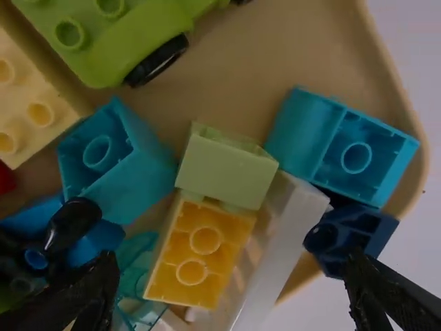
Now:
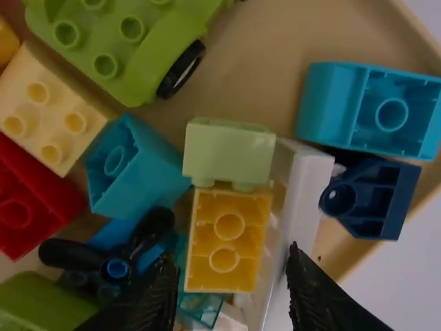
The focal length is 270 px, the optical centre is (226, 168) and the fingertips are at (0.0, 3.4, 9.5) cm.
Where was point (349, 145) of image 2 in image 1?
[312, 179]
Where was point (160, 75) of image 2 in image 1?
[133, 61]
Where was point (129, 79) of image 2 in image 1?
[96, 57]
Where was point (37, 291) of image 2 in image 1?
out of view
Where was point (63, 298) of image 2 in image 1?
out of view
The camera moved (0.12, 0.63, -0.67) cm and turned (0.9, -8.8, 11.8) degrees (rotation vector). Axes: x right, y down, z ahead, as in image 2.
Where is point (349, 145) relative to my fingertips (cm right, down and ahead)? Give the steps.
Match in image 1: (312, 179)
Lens distortion: small
Without the rotation = (312, 179) rotated by (-0.9, 8.8, -11.8) degrees = (361, 161)
Parallax in y = 161 - 145 = 16 px
Pixels from centre = 161 - 168 = -7 px
Depth = (focal length · move down - pixels from centre · move ahead) / parallax = (270 · 0.63 - (-7) · (-0.67)) / 16 = (170.1 - 4.69) / 16 = 165.41 / 16 = 10.3 cm
Right of the camera = (x - centre x) · depth / focal length = (349 - 226) · 10.3 / 270 = 4.7 cm
Down from the camera = (y - centre y) · depth / focal length = (145 - 168) · 10.3 / 270 = -0.9 cm
Offset = (right, down, depth) - fingertips = (4.7, -0.9, 10.3) - (0.0, 3.4, 9.5) = (4.7, -4.3, 0.8) cm
Between the fingers? no
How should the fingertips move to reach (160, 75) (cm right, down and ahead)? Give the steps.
Match in image 1: (133, 61)
Lens distortion: small
Without the rotation = (133, 61) rotated by (-0.9, 8.8, -11.8) degrees = (159, 87)
Parallax in y = 87 - 75 = 12 px
Pixels from centre = 87 - 168 = -81 px
Depth = (focal length · move down - pixels from centre · move ahead) / parallax = (270 · 0.63 - (-81) · (-0.67)) / 12 = (170.1 - 54.27) / 12 = 115.83 / 12 = 9.7 cm
Right of the camera = (x - centre x) · depth / focal length = (160 - 226) · 9.7 / 270 = -2.4 cm
Down from the camera = (y - centre y) · depth / focal length = (75 - 168) · 9.7 / 270 = -3.3 cm
Offset = (right, down, depth) - fingertips = (-2.4, -3.3, 9.7) - (0.0, 3.4, 9.5) = (-2.4, -6.7, 0.2) cm
Between the fingers? no
